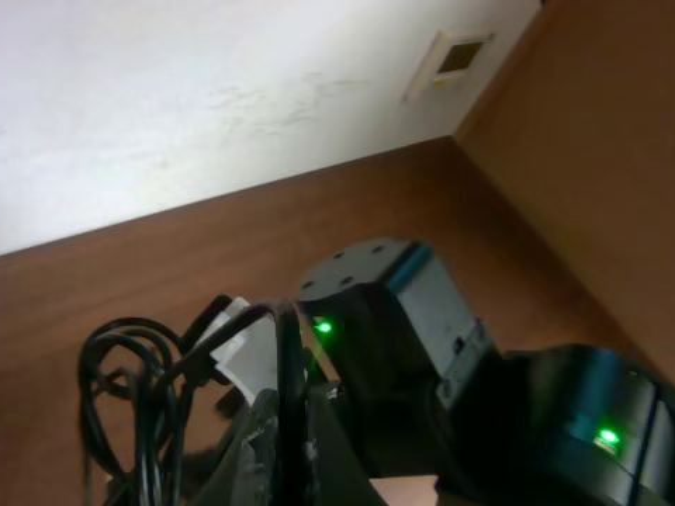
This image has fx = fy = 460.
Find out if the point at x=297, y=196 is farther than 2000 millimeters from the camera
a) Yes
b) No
b
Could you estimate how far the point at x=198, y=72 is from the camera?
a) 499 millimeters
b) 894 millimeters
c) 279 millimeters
a
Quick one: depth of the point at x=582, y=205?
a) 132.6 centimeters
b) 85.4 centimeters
b
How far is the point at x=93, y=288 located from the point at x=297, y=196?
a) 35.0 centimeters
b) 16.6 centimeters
a
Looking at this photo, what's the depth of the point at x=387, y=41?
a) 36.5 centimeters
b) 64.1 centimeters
b
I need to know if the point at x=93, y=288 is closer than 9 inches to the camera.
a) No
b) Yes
a
